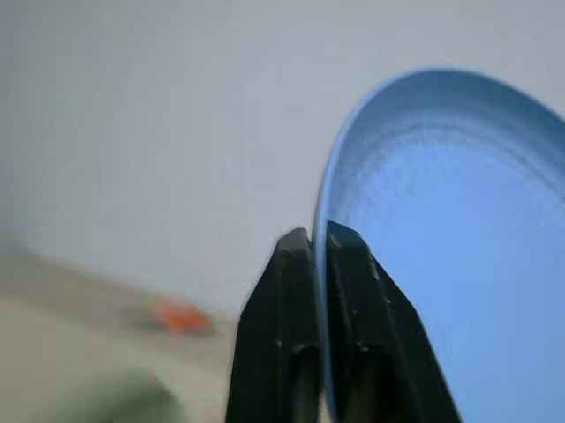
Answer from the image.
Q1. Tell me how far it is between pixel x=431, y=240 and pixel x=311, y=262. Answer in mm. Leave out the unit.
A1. 83

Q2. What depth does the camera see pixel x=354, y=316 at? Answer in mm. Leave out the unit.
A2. 64

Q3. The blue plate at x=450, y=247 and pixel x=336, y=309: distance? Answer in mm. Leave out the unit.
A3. 89

